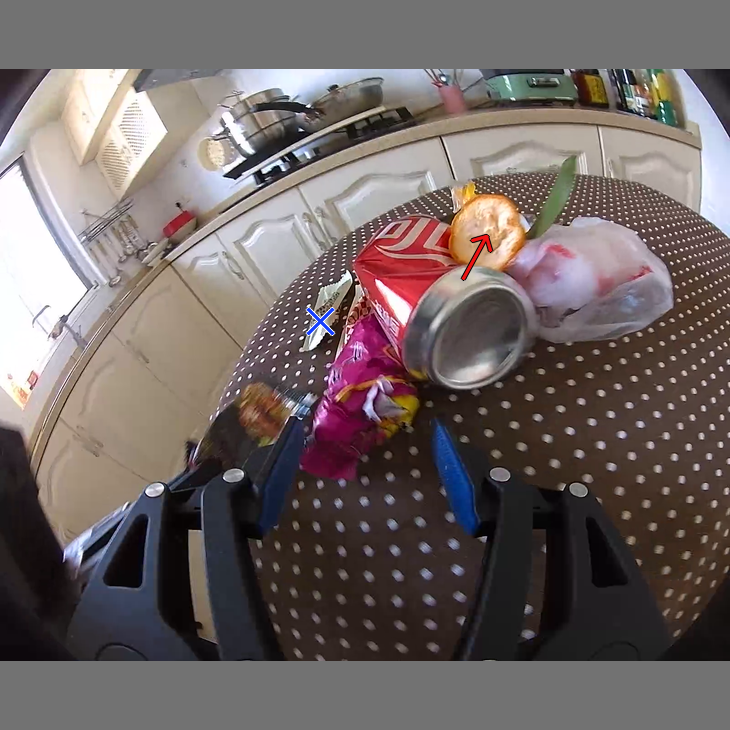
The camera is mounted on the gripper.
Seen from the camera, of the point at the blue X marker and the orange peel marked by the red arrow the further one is the point at the blue X marker.
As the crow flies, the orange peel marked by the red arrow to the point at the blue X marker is 12.9 cm.
